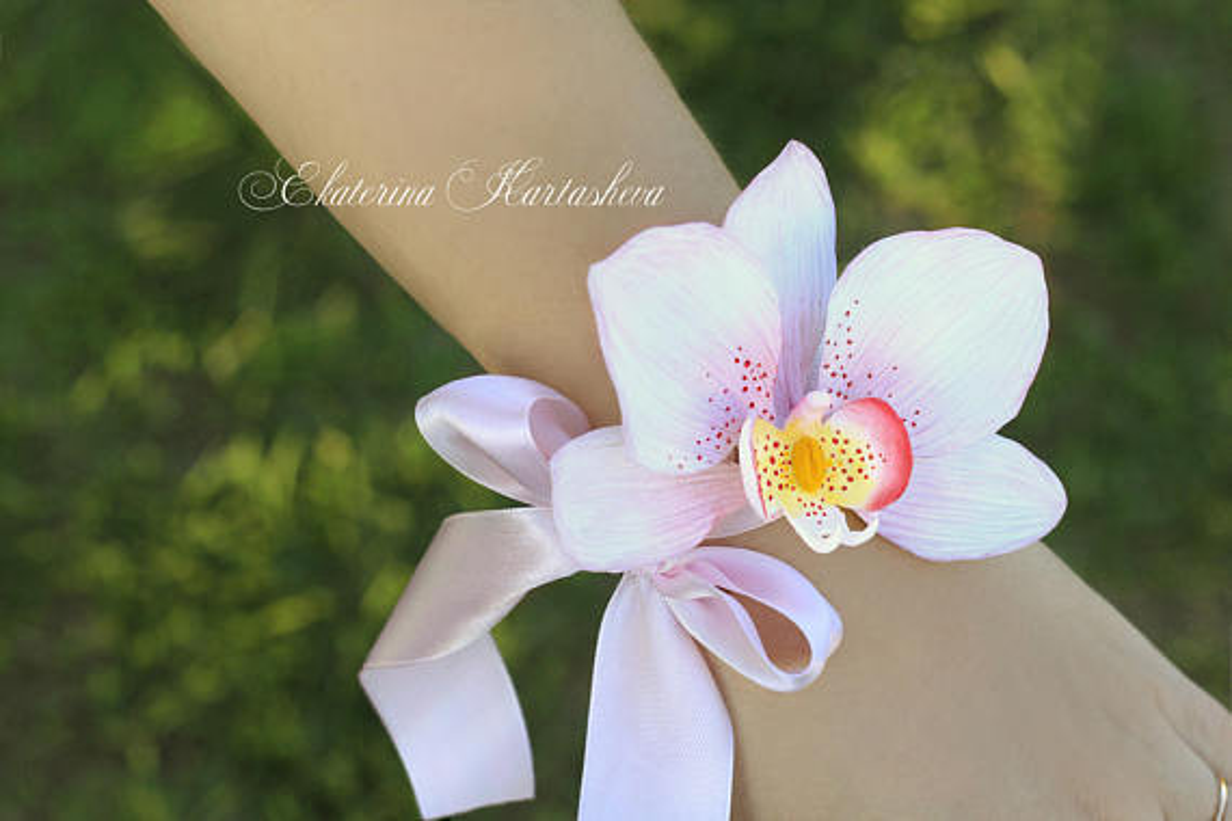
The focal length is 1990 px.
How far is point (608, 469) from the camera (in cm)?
34.9
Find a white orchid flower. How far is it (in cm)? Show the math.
Location: (813, 381)
Edge pixels: (614, 381), (1029, 385)
Apparent span = sqrt((1029 - 614)^2 + (385 - 381)^2) = 415 px
Actual span ≈ 7.4 cm
Distance = focal length * actual span / apparent span = 1990 * 7.4 / 415 = 35.5 cm
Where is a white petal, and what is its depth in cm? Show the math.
Location: (792, 256)
Edge pixels: (787, 143), (802, 396)
Apparent span = sqrt((802 - 787)^2 + (396 - 143)^2) = 253 px
Actual span ≈ 4.5 cm
Distance = focal length * actual span / apparent span = 1990 * 4.5 / 253 = 35.4 cm
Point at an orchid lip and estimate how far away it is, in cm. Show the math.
Location: (826, 465)
Edge pixels: (744, 482), (911, 448)
Apparent span = sqrt((911 - 744)^2 + (482 - 448)^2) = 170 px
Actual span ≈ 2.9 cm
Distance = focal length * actual span / apparent span = 1990 * 2.9 / 170 = 33.9 cm
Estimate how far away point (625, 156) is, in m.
0.391
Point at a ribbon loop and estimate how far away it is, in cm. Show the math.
Location: (733, 621)
Edge pixels: (666, 567), (831, 653)
Apparent span = sqrt((831 - 666)^2 + (653 - 567)^2) = 186 px
Actual span ≈ 3.4 cm
Distance = focal length * actual span / apparent span = 1990 * 3.4 / 186 = 36.4 cm
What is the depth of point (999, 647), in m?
0.391
